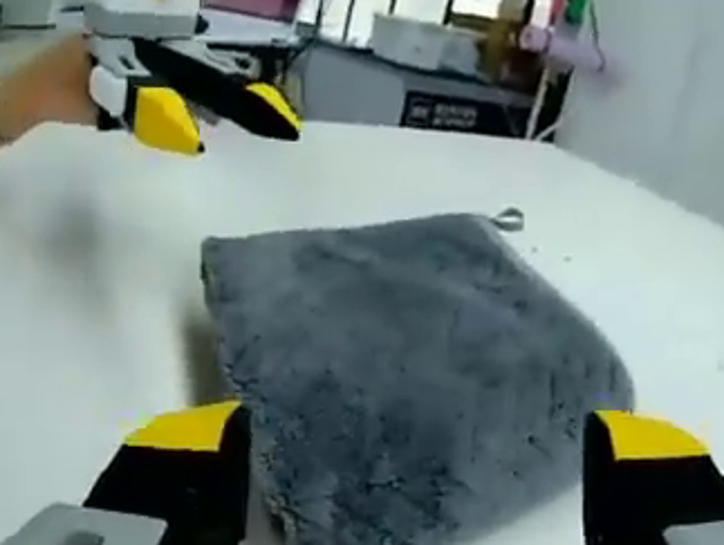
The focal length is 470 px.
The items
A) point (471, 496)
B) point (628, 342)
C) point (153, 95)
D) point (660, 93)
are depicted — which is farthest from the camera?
point (660, 93)

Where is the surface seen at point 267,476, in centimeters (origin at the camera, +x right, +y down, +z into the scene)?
(-3.4, 7.4, 15.8)

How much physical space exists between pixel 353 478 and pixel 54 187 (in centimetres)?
39.8

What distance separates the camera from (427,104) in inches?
89.77

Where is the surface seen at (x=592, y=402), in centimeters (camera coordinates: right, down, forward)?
(10.3, 6.3, 19.5)

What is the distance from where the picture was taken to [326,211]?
0.468 meters

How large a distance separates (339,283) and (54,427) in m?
0.167

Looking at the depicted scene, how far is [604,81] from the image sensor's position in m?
2.303

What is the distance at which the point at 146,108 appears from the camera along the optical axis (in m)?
0.203

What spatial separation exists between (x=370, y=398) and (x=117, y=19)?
0.886 feet

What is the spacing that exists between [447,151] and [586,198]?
0.828ft

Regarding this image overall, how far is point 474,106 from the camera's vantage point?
2424 mm

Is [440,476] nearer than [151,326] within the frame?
Yes

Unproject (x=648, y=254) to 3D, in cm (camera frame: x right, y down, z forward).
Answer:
(37.0, -1.2, 53.8)

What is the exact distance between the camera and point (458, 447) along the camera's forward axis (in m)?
0.175

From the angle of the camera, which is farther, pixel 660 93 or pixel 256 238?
pixel 660 93

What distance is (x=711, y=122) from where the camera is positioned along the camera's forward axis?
1913 millimetres

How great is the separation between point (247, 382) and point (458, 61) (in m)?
2.721

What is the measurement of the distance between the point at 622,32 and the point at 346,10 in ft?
14.318

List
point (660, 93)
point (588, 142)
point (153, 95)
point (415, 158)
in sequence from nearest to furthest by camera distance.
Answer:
point (153, 95) < point (415, 158) < point (660, 93) < point (588, 142)

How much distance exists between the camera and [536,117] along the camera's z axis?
2435mm

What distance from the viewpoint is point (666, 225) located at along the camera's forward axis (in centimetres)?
68.1

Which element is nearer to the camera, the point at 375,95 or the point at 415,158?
the point at 415,158
